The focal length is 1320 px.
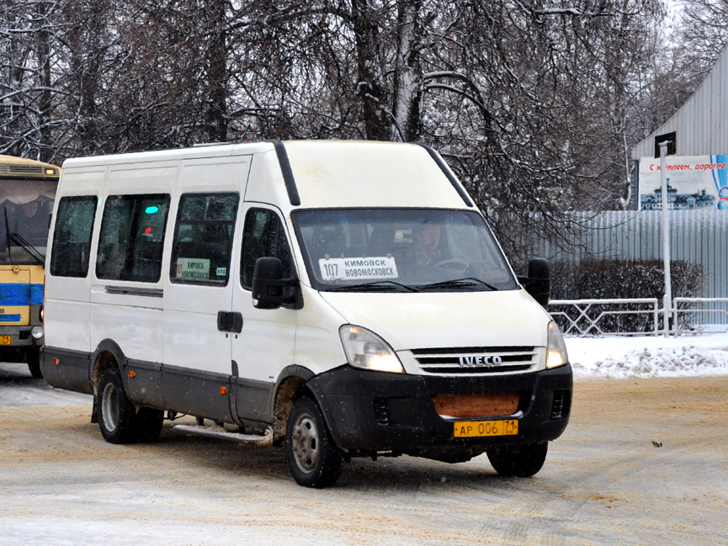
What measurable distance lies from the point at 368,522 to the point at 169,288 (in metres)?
3.65

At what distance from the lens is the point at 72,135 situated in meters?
26.3

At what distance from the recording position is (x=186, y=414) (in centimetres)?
1100

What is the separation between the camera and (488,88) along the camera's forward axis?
22798 mm

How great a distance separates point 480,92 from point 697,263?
7.87 m

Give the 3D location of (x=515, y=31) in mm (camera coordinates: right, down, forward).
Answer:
(2561, -4084, 22412)

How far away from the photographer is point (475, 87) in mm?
22903

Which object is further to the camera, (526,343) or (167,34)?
(167,34)

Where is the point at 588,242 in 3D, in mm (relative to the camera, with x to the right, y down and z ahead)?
(4782, -645, 28271)

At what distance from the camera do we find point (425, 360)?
29.2ft

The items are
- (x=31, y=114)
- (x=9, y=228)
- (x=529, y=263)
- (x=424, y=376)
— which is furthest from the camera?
(x=31, y=114)

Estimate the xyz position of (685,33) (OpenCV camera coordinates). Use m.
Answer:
(16.03, -11.96, 66.28)

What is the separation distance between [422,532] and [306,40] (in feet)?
46.5

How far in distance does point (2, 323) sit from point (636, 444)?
8.97 metres

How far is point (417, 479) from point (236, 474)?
4.56 feet

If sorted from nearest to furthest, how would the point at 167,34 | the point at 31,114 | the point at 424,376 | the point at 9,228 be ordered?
1. the point at 424,376
2. the point at 9,228
3. the point at 167,34
4. the point at 31,114

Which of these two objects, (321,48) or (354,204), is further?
(321,48)

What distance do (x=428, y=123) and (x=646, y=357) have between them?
7.28 m

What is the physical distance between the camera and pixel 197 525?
26.2ft

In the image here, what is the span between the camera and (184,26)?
21.0m

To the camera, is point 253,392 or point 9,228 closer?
point 253,392

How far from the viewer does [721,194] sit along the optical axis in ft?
117

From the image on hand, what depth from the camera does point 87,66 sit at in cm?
2614
